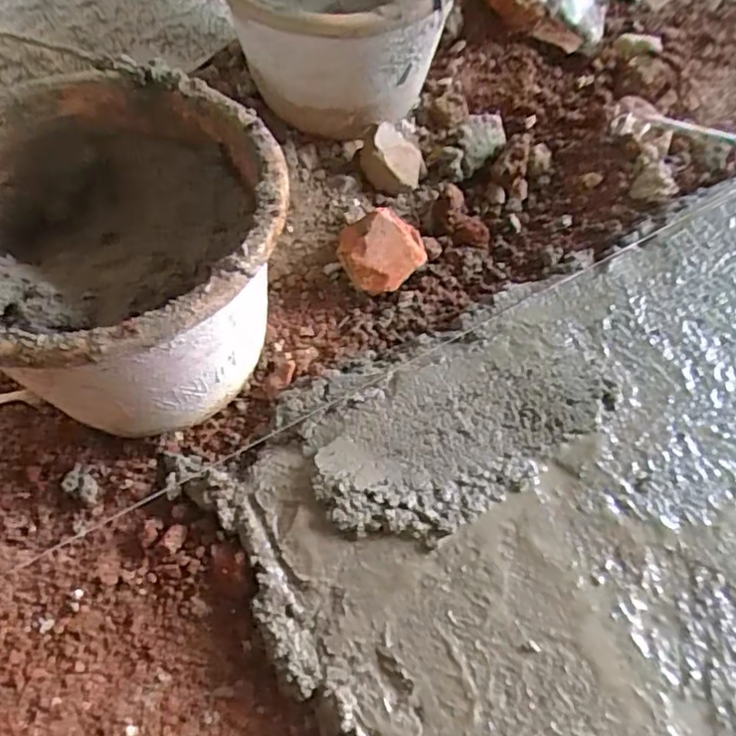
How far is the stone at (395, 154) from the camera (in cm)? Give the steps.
Edge pixels: (391, 123), (391, 195)
Actual size ~ 7.6 cm
Apparent size = 195 - 123 = 72 px
Focal length ~ 630 px
Depth = focal length * actual size / apparent size = 630 * 7.6 / 72 = 66.5 cm
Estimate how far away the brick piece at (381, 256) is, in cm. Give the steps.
Edge pixels: (346, 273), (417, 230)
Actual size ~ 8.1 cm
Apparent size = sqrt((417 - 346)**2 + (273 - 230)**2) = 83 px
Depth = focal length * actual size / apparent size = 630 * 8.1 / 83 = 61.5 cm
